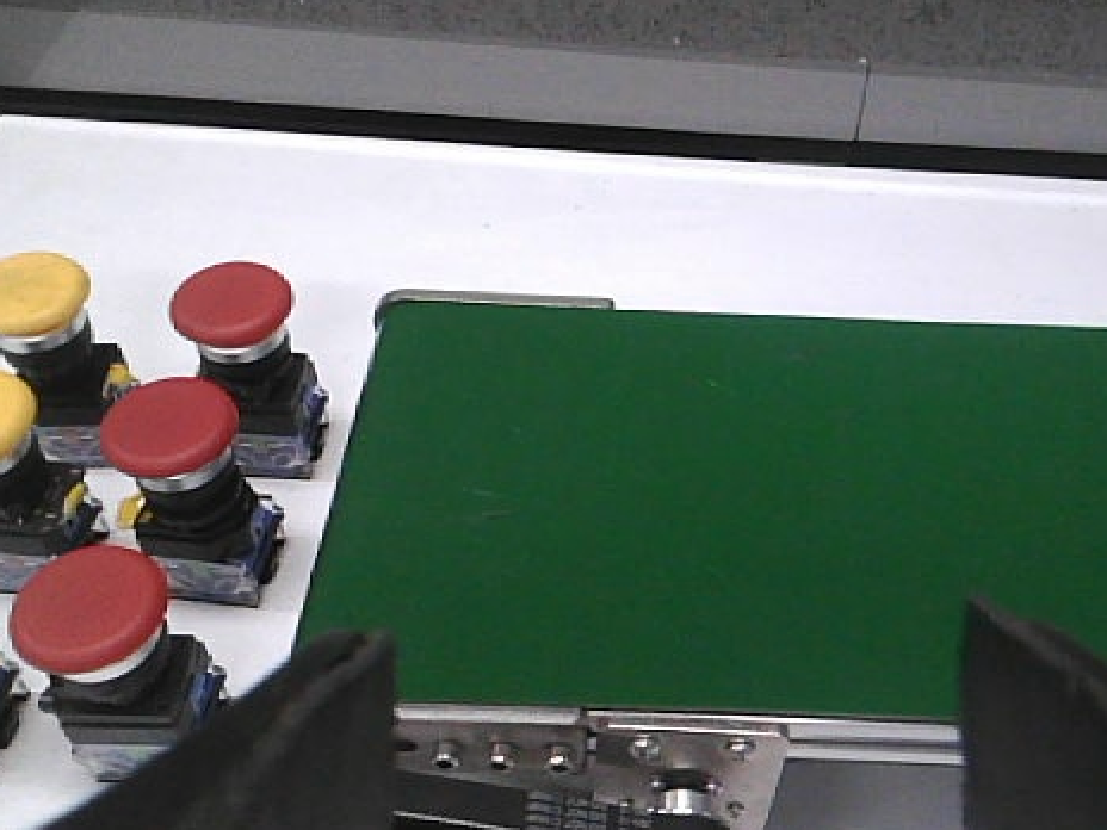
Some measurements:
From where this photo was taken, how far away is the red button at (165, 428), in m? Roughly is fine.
approx. 0.34 meters

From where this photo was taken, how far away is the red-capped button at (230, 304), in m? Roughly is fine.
approx. 0.37 meters

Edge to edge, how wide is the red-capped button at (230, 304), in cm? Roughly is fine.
approx. 4 centimeters

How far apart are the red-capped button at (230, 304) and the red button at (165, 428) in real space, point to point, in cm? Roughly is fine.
approx. 5 centimeters

